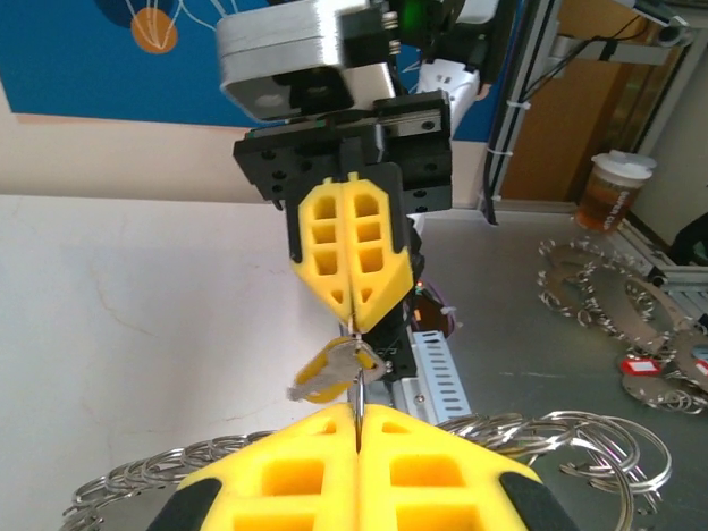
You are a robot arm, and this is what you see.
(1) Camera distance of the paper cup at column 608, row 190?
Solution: Around 773 mm.
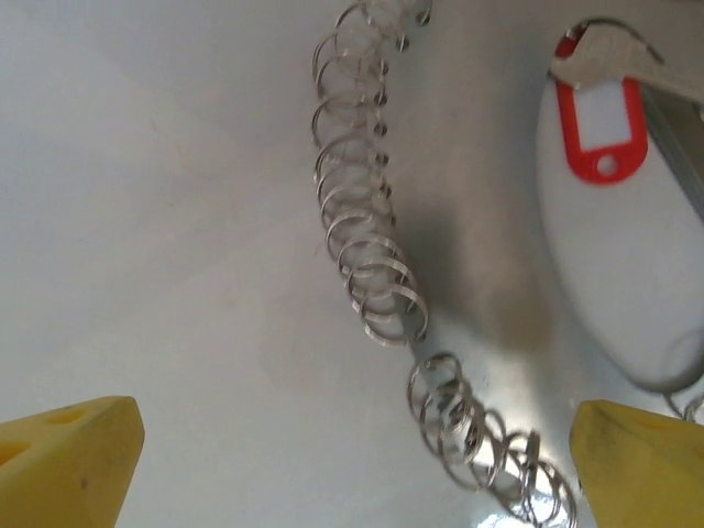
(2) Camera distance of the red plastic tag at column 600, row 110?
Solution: Around 132 mm.
